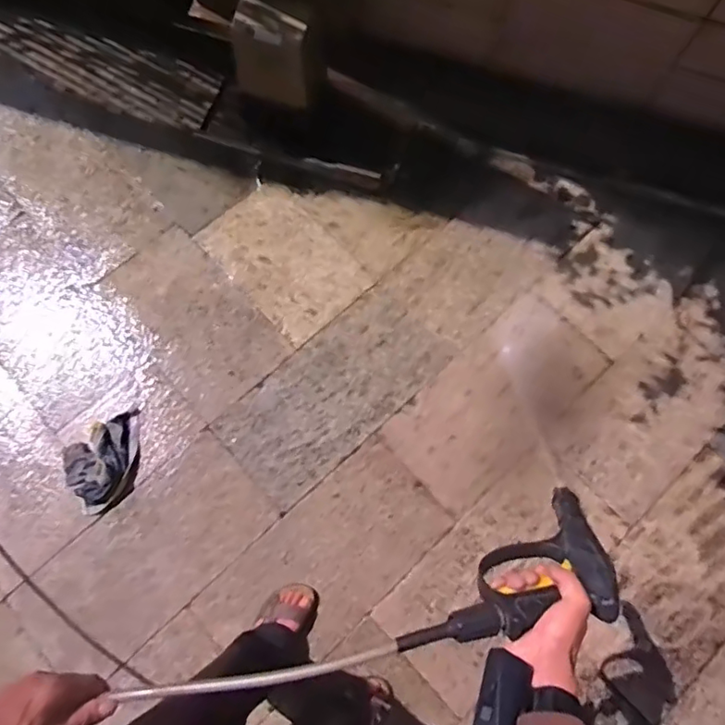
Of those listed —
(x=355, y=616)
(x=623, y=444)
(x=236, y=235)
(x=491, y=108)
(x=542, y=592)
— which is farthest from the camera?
(x=491, y=108)

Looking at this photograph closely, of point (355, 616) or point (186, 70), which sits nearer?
point (355, 616)

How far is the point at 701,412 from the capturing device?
1505mm

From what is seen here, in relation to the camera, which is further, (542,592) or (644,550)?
(644,550)

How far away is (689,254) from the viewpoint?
1.80 m

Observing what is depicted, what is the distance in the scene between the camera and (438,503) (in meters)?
1.45

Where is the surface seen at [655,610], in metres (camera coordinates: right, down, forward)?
(0.702, 0.595, 1.365)

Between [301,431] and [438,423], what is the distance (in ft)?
1.18

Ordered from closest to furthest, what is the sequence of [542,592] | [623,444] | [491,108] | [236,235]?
[542,592], [623,444], [236,235], [491,108]

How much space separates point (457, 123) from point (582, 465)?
122.3cm

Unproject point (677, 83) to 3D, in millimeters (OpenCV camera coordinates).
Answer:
(917, -812, 1659)

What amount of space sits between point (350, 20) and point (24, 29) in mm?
1093

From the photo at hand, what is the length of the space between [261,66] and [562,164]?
101.2 cm

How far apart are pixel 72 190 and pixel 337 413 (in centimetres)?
104.7

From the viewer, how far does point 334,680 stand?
51.27 inches

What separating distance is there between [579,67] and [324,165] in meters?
0.82

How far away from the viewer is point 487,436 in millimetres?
1490

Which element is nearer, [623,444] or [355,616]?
[355,616]

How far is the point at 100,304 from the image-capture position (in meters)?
1.59

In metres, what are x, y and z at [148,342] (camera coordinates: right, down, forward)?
(-0.584, -0.054, 1.554)

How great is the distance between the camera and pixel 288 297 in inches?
62.60

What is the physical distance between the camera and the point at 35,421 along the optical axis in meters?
1.48

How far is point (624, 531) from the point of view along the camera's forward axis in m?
1.41
